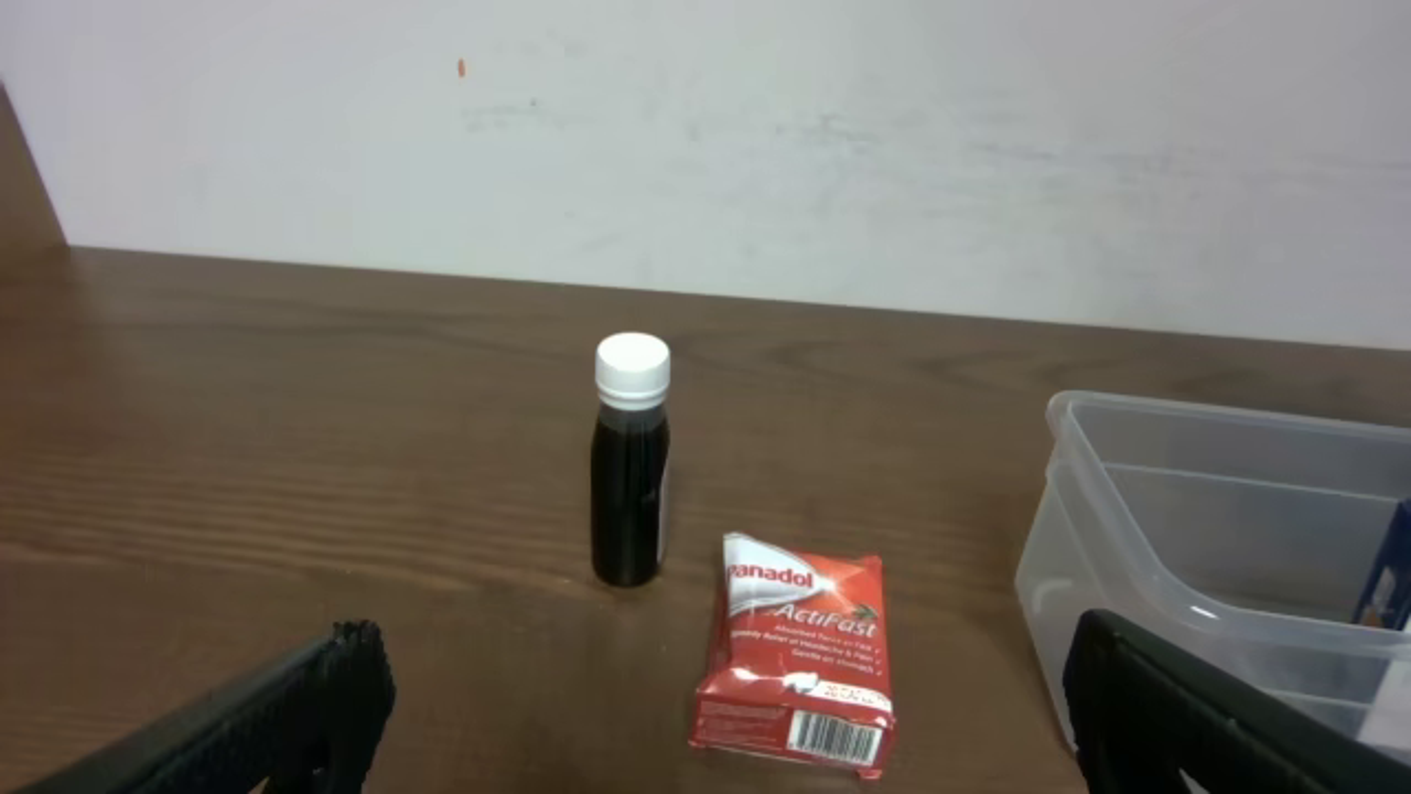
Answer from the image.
* **the white cap located at <633, 353> real width:** 1.1 in.
* **the white cap located at <633, 353> observed depth:** 11.1 in.
